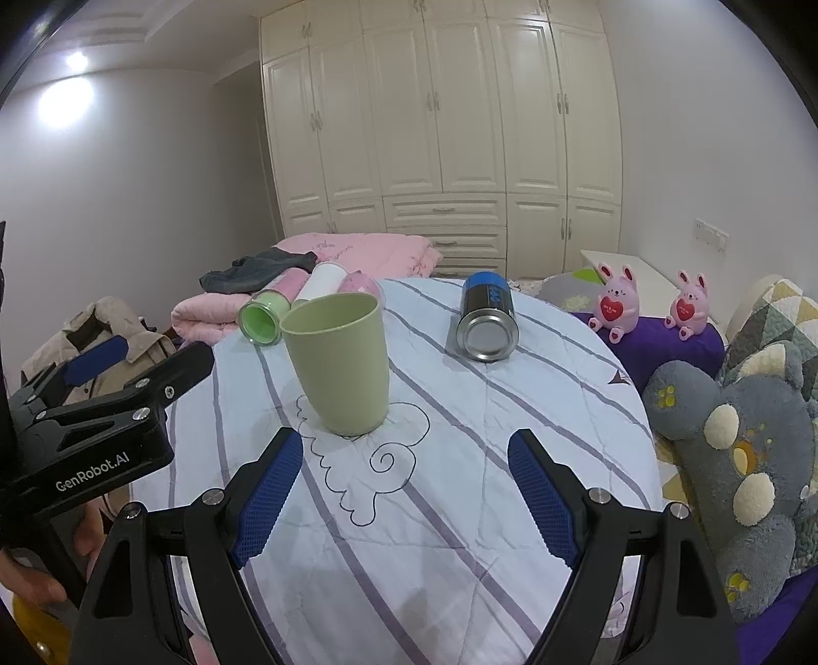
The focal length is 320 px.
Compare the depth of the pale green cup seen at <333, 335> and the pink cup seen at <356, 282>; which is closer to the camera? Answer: pale green cup
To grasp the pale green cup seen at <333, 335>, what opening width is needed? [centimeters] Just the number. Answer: 7.0
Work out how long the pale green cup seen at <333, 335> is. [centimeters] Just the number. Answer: 12.1
